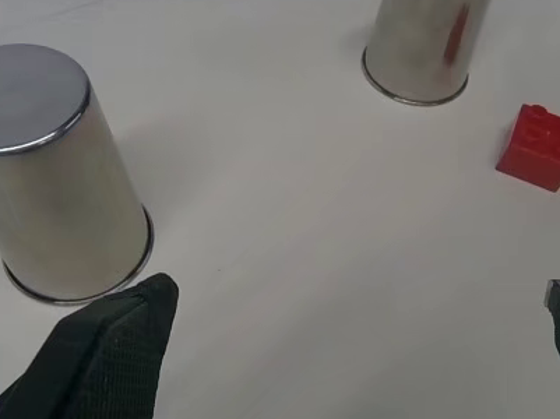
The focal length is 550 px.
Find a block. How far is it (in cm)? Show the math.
Location: (539, 144)
Endpoints: (529, 182), (555, 115)
Size in the image = √((555 - 529)² + (182 - 115)²) = 72 px
Actual size ≈ 3.4 cm
Depth = focal length · actual size / size in the image = 550 · 3.4 / 72 = 26.0 cm
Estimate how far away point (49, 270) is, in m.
0.209
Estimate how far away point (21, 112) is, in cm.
17.0
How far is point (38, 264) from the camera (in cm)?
20.7
